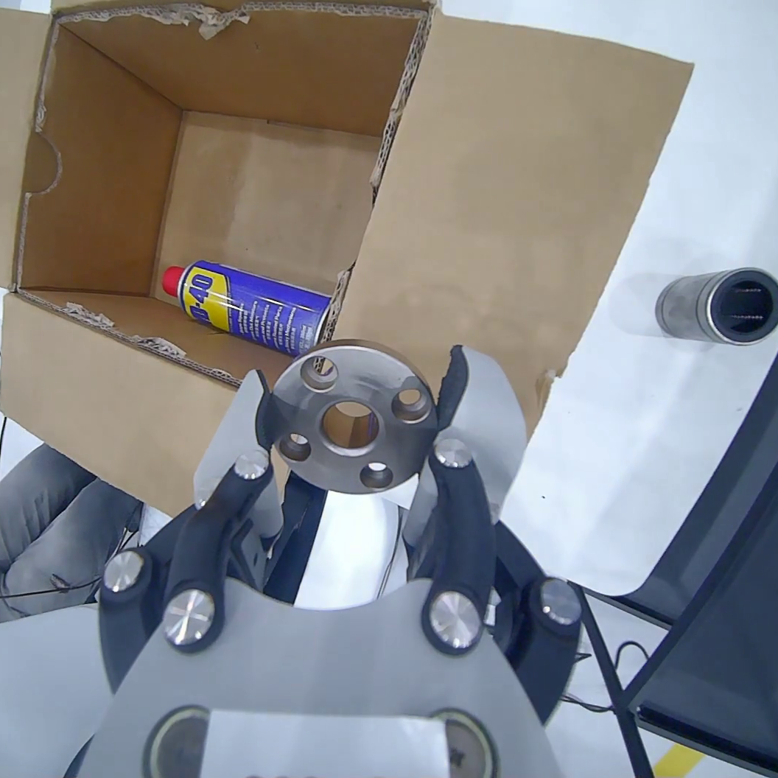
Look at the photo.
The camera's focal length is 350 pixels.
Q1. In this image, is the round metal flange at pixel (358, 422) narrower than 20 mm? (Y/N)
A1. N

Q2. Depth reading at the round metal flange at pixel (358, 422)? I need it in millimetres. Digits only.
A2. 123

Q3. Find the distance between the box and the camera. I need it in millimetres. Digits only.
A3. 314

